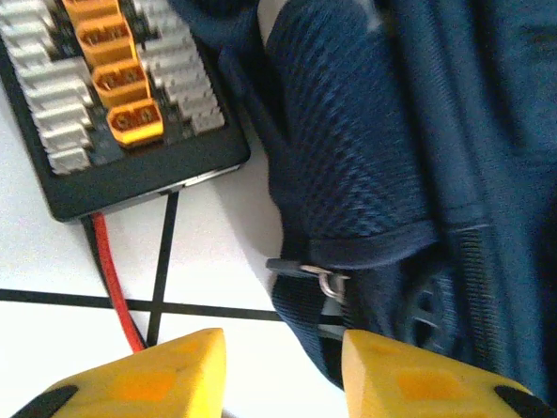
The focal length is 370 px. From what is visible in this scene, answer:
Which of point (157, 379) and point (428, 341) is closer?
point (157, 379)

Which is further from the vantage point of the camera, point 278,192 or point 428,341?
point 278,192

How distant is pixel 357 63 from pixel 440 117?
0.028 meters

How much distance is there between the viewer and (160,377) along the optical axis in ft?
0.235

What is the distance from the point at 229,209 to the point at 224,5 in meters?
0.072

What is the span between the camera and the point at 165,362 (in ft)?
0.235

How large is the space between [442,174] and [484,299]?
3.9 centimetres

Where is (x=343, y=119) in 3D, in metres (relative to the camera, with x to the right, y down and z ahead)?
(0.017, -0.023, 0.096)

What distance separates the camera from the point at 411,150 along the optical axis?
0.350 feet

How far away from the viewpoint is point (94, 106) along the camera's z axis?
4.79 inches

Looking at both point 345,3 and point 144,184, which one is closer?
point 345,3

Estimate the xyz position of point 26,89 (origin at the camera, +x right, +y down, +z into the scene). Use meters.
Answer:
(-0.079, -0.037, 0.115)

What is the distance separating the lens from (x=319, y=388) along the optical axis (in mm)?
150

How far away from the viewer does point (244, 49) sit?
0.395 feet

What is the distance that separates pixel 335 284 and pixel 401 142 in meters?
0.046

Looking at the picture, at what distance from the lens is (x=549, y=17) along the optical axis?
0.111m

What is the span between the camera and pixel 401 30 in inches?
4.15

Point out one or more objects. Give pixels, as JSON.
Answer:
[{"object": "mesh side pocket", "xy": [335, 126]}, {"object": "red wire", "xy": [113, 277]}]
